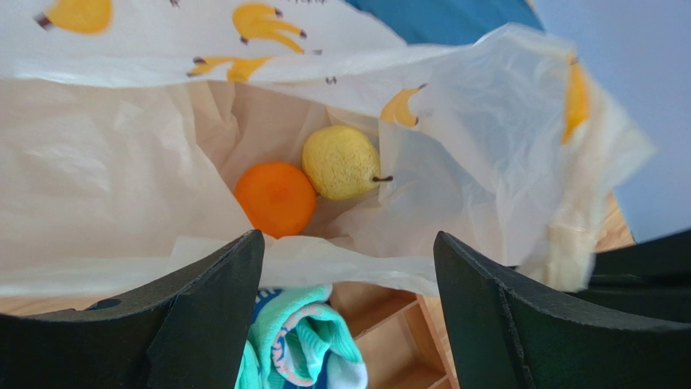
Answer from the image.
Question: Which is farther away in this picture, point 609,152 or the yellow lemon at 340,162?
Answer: yellow lemon at 340,162

